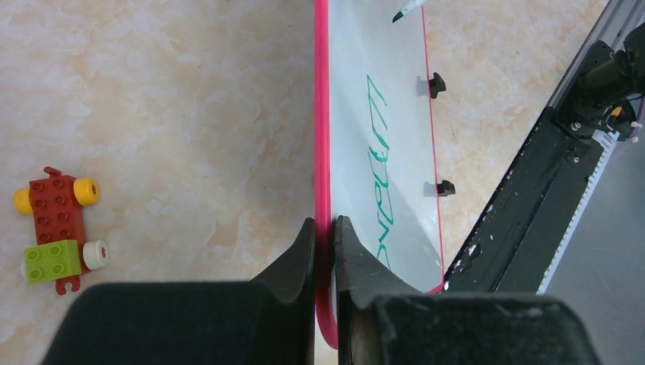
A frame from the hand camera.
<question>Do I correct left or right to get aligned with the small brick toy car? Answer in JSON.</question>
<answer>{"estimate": "left"}</answer>
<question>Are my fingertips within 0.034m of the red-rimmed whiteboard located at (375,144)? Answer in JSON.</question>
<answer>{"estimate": false}</answer>
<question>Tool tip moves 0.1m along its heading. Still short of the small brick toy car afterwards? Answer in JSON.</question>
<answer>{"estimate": false}</answer>
